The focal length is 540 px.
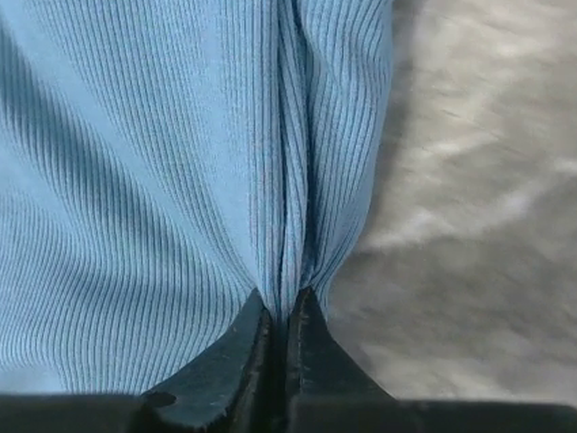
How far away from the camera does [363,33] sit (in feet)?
0.367

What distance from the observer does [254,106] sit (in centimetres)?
11.8

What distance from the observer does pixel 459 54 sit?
0.387ft

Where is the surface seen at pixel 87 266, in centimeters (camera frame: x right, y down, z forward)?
(-5.8, 1.5, 15.6)

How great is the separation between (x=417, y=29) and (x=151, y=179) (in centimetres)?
7.6

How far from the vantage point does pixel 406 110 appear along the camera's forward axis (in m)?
0.127

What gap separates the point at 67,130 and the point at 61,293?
0.048 meters

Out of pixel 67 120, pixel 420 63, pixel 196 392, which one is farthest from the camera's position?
pixel 67 120

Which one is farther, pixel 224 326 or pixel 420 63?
pixel 224 326

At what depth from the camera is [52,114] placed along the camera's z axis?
0.486ft

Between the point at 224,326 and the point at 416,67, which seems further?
the point at 224,326

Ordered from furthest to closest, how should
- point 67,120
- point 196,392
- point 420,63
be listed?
1. point 67,120
2. point 420,63
3. point 196,392

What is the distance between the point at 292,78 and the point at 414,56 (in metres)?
0.029

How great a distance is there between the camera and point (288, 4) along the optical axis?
115 mm

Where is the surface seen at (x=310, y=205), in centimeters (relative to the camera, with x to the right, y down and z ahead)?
(0.5, -0.2, 12.5)

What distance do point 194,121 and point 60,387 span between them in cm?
9.9

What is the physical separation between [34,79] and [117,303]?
6.6 cm

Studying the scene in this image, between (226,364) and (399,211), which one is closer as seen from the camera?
(226,364)

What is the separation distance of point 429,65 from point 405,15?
1.2 centimetres

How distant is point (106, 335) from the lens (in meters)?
0.157

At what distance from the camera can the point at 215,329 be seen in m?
0.149

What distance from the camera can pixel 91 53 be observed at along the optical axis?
13.7 cm

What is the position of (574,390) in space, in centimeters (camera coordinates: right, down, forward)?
(7.5, 4.5, 13.4)
